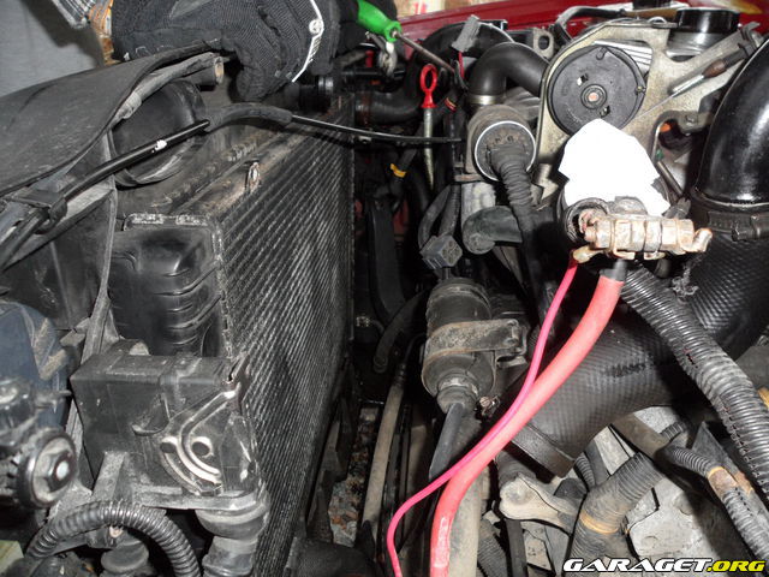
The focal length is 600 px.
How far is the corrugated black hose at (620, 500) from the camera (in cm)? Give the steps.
Opposite edges: (676, 422), (574, 559)
True size ≈ 13.7 cm
Size in the image = √((676 − 574)² + (559 − 422)²) = 171 px
Depth = focal length × true size ÷ size in the image = 600 × 13.7 ÷ 171 = 48.1 cm
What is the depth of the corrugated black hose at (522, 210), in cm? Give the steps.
Opposite edges: (491, 144), (545, 316)
True size ≈ 17.0 cm
Size in the image = √((545 − 491)² + (316 − 144)²) = 180 px
Depth = focal length × true size ÷ size in the image = 600 × 17.0 ÷ 180 = 56.7 cm
